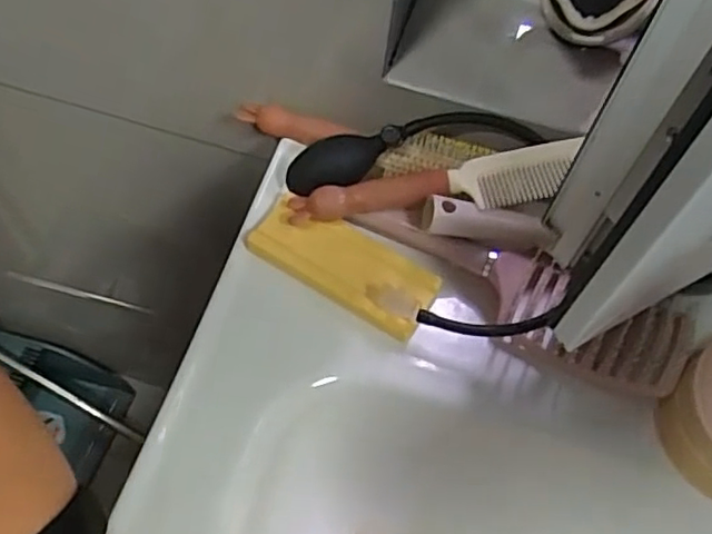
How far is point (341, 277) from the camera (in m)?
0.482
